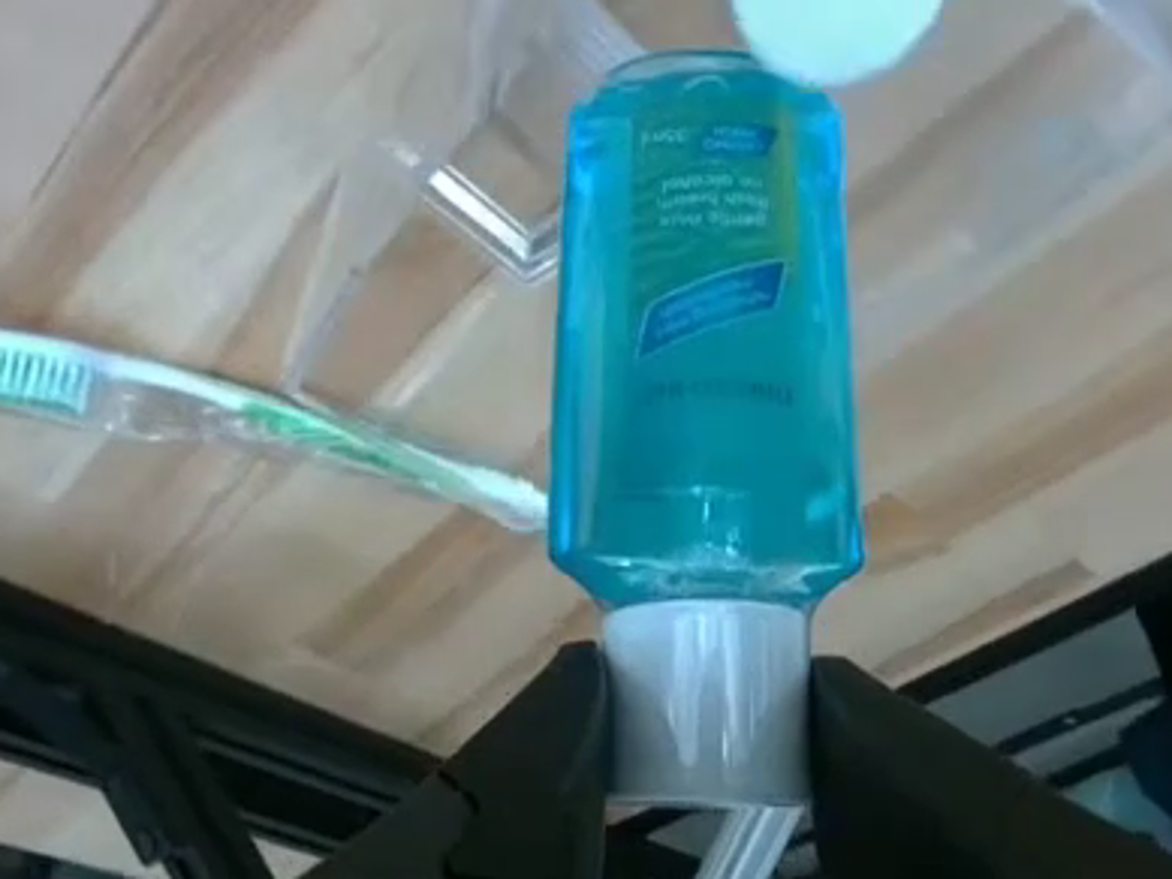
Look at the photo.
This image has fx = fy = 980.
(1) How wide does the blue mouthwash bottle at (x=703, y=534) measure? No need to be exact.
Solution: about 3 centimetres
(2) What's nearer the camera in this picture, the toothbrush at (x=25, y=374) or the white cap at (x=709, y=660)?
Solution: the white cap
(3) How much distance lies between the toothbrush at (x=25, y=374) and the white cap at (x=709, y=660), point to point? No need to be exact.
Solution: about 20 centimetres
